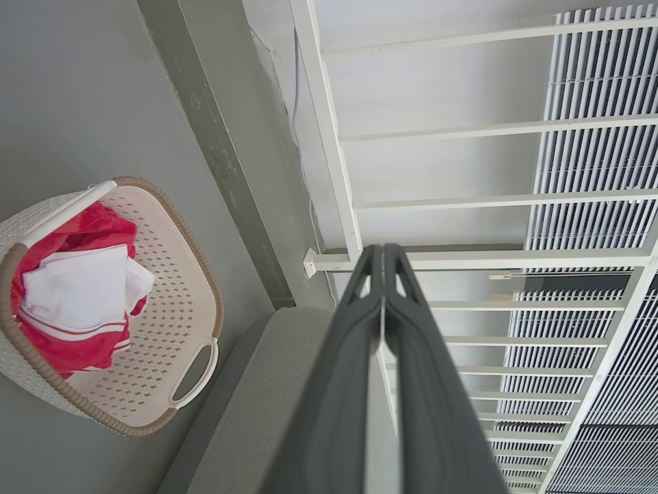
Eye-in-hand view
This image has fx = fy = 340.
need distance the spot at pixel (293, 207) to the spot at pixel (243, 86)
Give it in cm.
36.2 cm
Is the spot at pixel (635, 472) nearer the camera than the spot at pixel (454, 279) is?
no
What's the camera depth reading for the spot at pixel (578, 357) in cm?
114.1 cm
